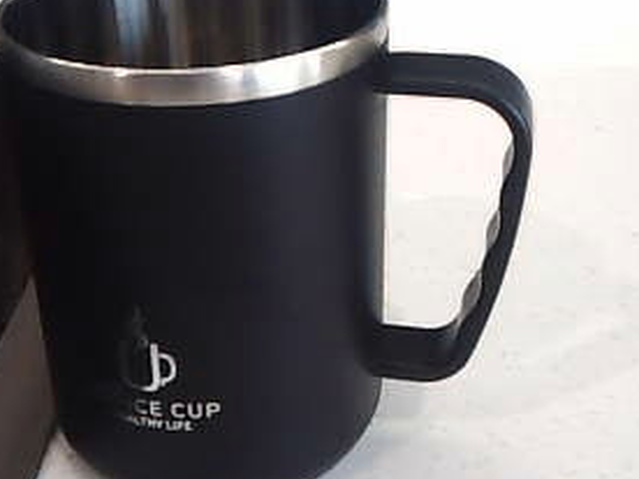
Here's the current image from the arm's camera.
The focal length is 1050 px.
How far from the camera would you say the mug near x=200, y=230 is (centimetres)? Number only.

20.2

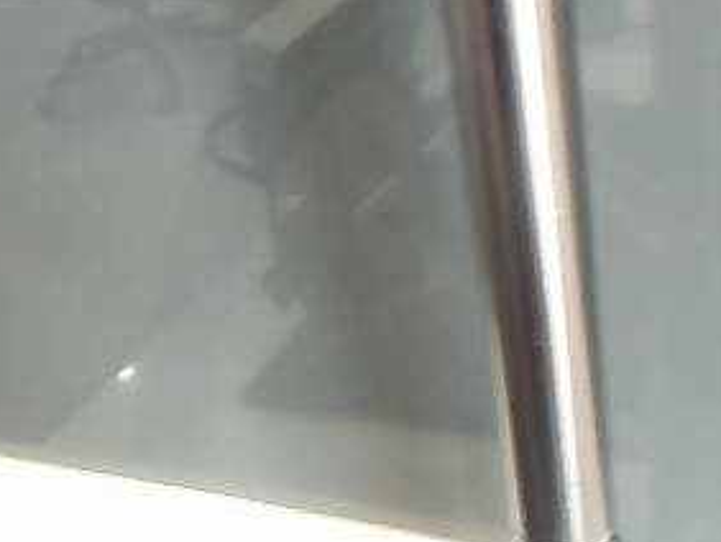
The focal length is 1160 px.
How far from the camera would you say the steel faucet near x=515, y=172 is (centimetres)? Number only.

22.8

